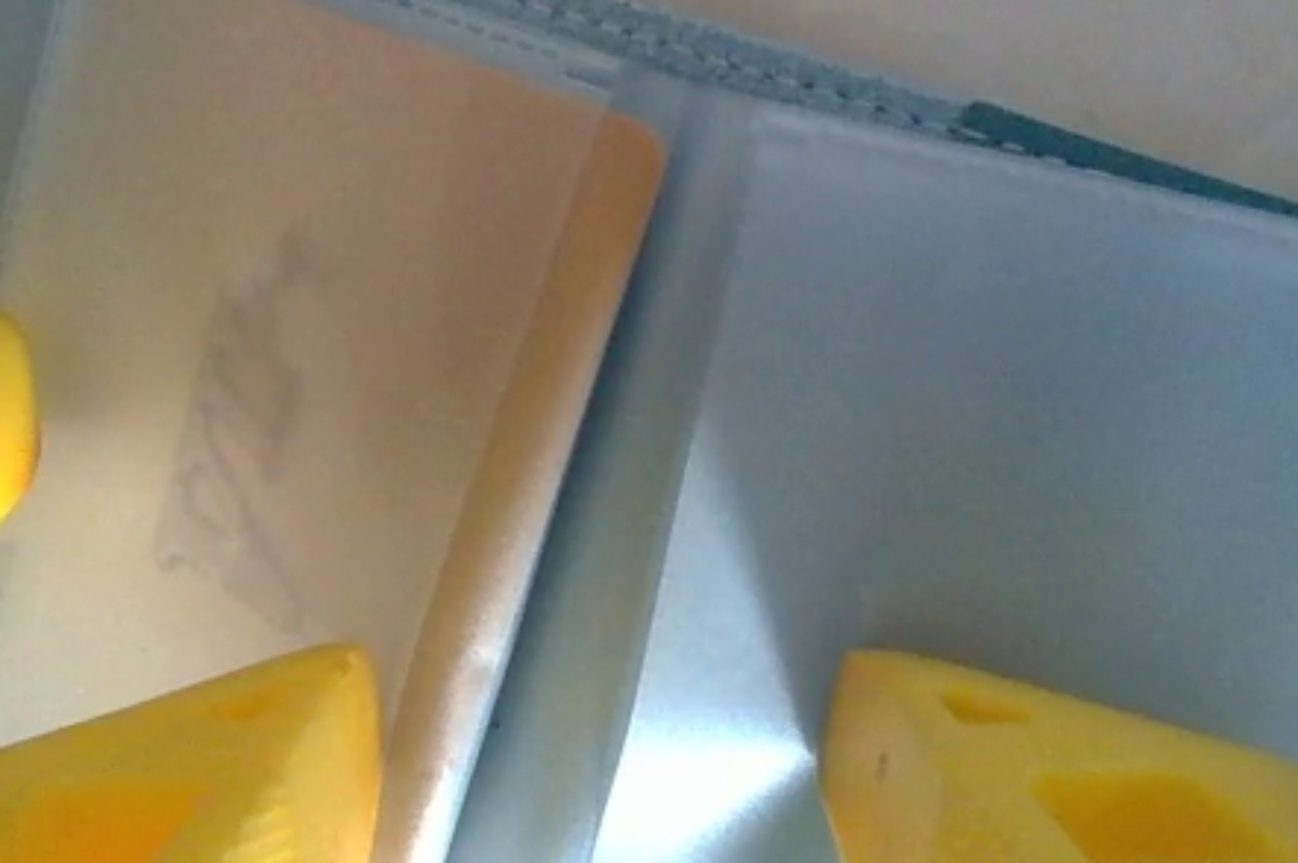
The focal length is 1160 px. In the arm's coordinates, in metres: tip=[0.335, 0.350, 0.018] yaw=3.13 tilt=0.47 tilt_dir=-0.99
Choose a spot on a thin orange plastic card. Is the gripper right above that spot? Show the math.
Thin orange plastic card: at (577, 327)
Spot straight below the gripper: (628, 704)
Offset right in the picture: about -0.003 m
Offset up in the picture: about 0.031 m
Picture right, in the arm's axes = (cos(yaw), sin(yaw)) = (cos(3.13), sin(3.13)) = (-1.000, 0.012)
Picture up, in the arm's axes = (-sin(yaw), cos(yaw)) = (-0.012, -1.000)
Move = offset right * picture right + offset up * picture up = -0.003 * (-1.000, 0.012) + 0.031 * (-0.012, -1.000) = (0.003, -0.031) m
Target = tip + move = (0.335, 0.350) + (0.003, -0.031) = (0.338, 0.319) m
Distance to move = sqrt(0.003^2 + (-0.031)^2) = 0.031 m
Lined up (within 0.02 m)? 0.031 >= 0.02, so no
